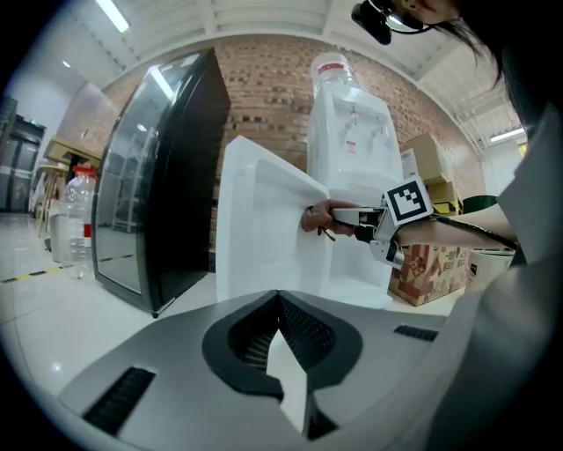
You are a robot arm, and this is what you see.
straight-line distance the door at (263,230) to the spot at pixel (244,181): 9.8 cm
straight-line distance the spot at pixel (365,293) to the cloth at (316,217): 38.0 cm
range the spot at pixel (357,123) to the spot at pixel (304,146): 39.2 cm
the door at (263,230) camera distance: 22.2 cm
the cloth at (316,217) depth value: 30.2 cm
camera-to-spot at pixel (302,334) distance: 7.2 cm
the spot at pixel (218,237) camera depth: 14.3 cm
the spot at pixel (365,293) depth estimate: 41.7 cm
